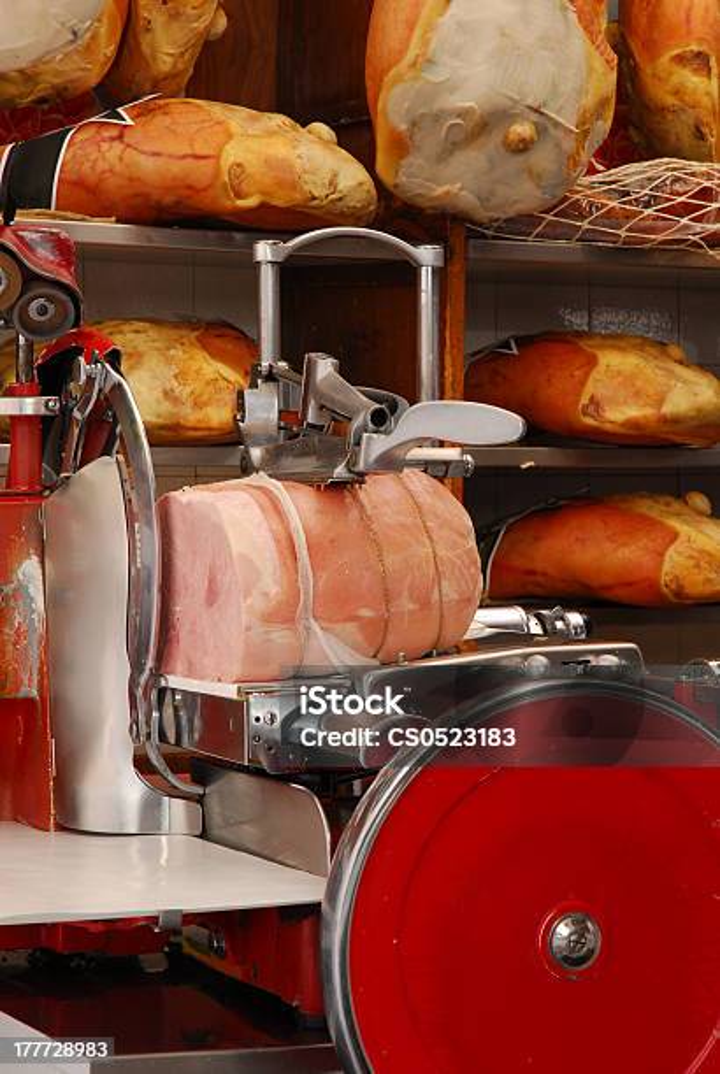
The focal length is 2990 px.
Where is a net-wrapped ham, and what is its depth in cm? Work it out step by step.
Location: (311, 574)
Opposite edges: (164, 592), (476, 557)
Size in the image = sqrt((476 - 164)^2 + (592 - 557)^2) = 314 px
Real size ≈ 26.0 cm
Distance = focal length * real size / size in the image = 2990 * 26.0 / 314 = 247.6 cm
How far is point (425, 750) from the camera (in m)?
2.174
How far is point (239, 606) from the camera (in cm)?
241.4
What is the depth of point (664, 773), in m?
2.204
